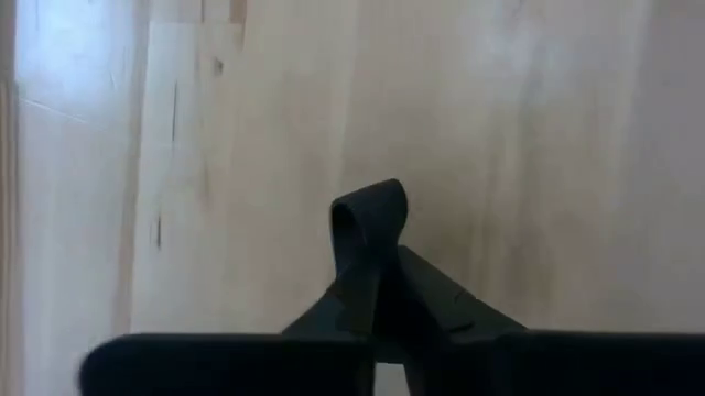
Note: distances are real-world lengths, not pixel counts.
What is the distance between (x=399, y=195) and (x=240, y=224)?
64mm

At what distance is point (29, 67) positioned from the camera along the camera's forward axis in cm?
15.8

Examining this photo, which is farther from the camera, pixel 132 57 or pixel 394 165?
pixel 132 57

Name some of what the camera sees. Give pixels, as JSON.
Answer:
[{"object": "dark rubber band", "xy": [369, 226]}]

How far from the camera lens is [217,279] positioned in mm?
143

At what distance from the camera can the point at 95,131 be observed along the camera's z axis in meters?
0.15

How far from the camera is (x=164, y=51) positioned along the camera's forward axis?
0.14 meters

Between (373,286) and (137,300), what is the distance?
0.13 metres

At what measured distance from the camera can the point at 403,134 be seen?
12.3 centimetres

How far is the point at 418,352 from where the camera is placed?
0.08 m

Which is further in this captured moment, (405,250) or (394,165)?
(394,165)

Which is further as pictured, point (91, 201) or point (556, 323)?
point (91, 201)

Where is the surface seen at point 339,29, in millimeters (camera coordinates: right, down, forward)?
(-5, -61, 126)

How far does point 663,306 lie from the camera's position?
109 millimetres

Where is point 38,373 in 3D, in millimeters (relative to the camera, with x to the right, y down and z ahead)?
(-150, 82, 168)

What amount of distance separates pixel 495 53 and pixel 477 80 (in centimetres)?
1.0

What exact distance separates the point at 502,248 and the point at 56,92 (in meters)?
0.20

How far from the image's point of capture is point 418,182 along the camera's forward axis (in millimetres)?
123
